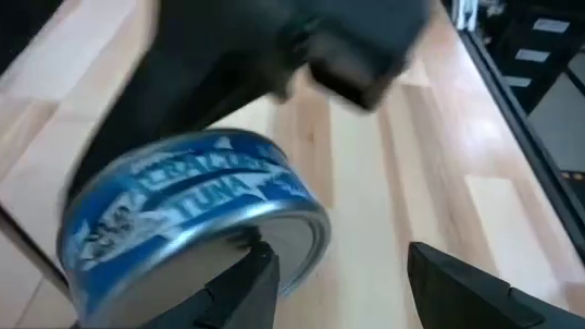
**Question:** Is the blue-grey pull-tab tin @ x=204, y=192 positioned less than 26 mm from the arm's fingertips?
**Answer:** no

